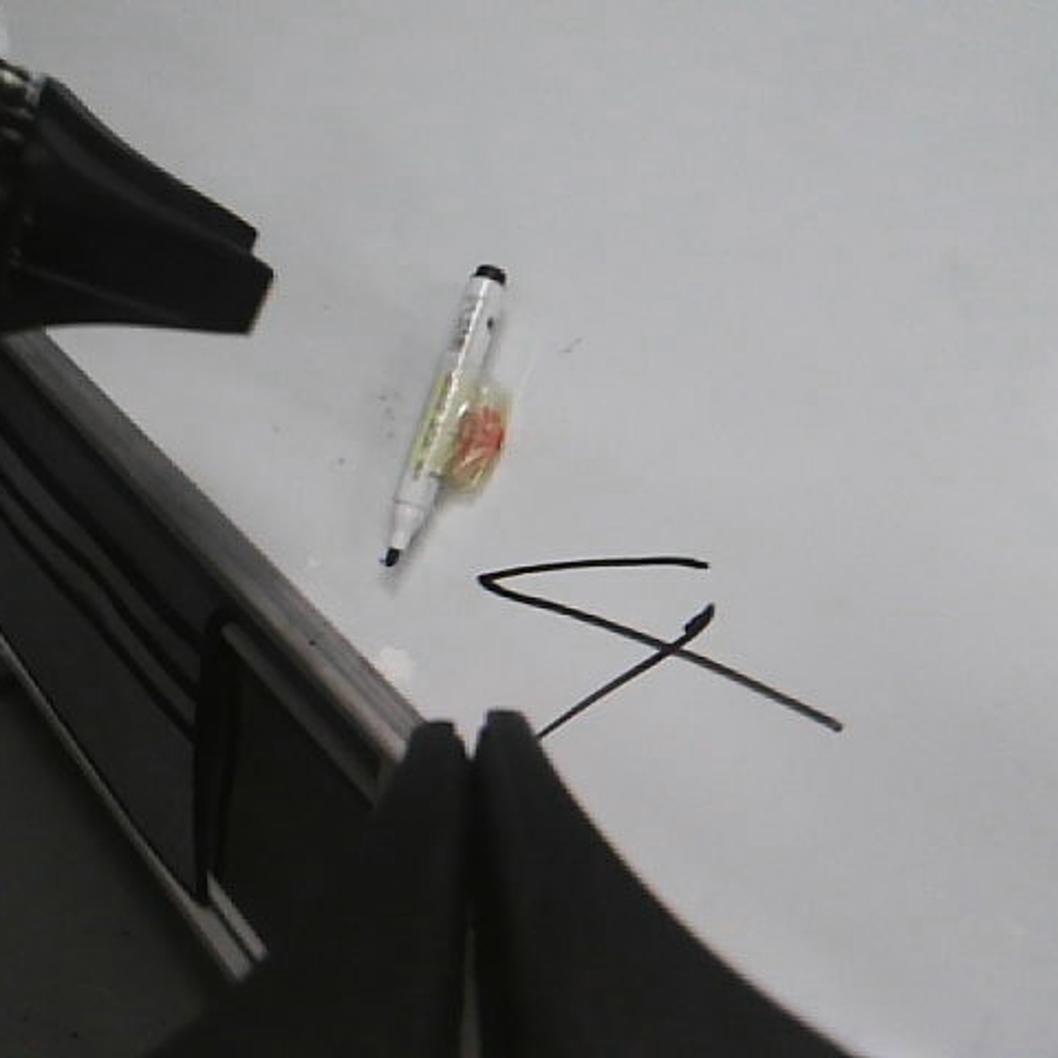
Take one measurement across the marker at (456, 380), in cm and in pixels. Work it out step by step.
Actual size ≈ 13.2 cm
Opposite edges: (393, 565), (495, 267)
Size in the image = √((495 - 393)² + (565 - 267)²) = 315 px
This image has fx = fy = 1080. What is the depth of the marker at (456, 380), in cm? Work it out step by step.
Depth = focal length · actual size / size in the image = 1080 · 13.2 / 315 = 45.3 cm
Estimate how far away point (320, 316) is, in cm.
49.2
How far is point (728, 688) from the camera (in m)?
0.366
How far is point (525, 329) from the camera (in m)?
0.447
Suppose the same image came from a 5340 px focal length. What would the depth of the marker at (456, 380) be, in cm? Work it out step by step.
Depth = focal length · actual size / size in the image = 5340 · 13.2 / 315 = 223.8 cm
